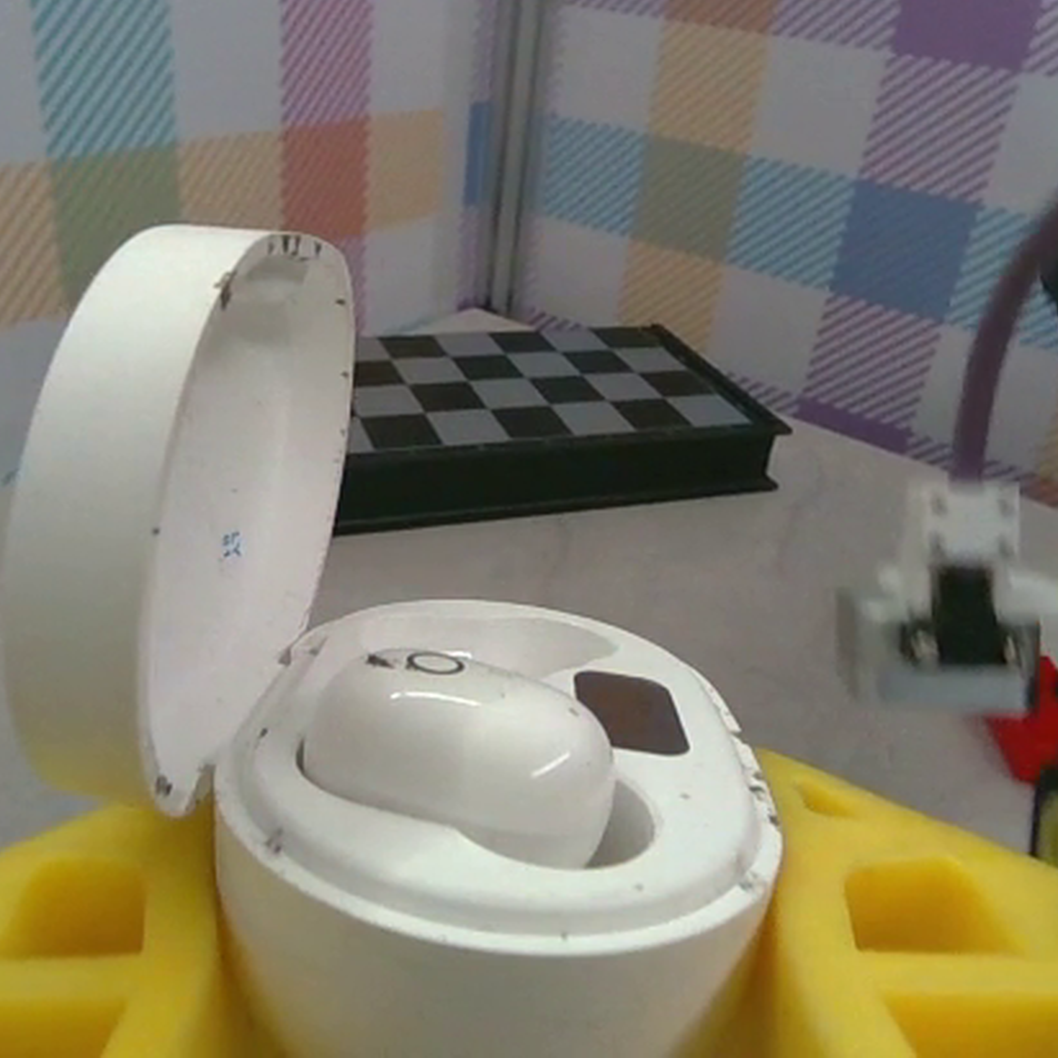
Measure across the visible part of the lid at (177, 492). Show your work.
Physical size ≈ 3.7 cm
Opposite edges: (107, 797), (238, 230)
Apparent size = √((238 - 107)² + (797 - 230)²) = 582 px
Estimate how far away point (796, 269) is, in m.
0.788
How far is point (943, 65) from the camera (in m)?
0.683
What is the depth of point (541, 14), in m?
0.824
